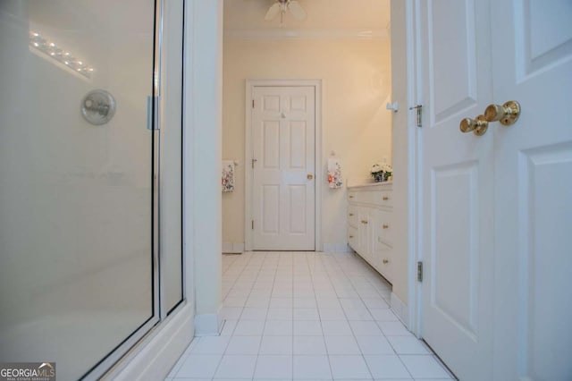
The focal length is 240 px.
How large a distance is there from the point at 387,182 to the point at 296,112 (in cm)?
172

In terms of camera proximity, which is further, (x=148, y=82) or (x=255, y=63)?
(x=255, y=63)

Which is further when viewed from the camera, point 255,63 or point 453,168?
point 255,63

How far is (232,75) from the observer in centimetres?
305

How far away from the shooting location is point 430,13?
1073 mm

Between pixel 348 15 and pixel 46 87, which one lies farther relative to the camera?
pixel 348 15

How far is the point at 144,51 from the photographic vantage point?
1.21 m

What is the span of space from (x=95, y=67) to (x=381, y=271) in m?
2.25

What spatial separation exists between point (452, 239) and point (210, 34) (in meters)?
1.50

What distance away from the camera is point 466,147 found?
83cm

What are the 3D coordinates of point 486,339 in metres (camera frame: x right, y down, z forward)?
(0.62, 0.46, 0.73)

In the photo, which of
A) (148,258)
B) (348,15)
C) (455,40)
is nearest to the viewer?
(455,40)

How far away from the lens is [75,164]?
1.10 m

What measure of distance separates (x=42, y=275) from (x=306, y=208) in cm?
239

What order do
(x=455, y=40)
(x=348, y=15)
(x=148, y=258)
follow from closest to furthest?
(x=455, y=40)
(x=148, y=258)
(x=348, y=15)

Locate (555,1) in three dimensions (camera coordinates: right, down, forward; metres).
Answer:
(0.62, -0.44, 0.55)

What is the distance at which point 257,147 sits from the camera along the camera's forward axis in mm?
3035

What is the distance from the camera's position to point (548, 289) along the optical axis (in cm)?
55

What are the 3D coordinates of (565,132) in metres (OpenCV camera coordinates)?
(0.62, -0.13, 0.52)

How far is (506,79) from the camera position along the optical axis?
670 millimetres

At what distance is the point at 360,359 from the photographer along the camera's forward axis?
101cm

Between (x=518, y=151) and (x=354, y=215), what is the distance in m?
2.09

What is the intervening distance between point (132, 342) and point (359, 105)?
3.11 m
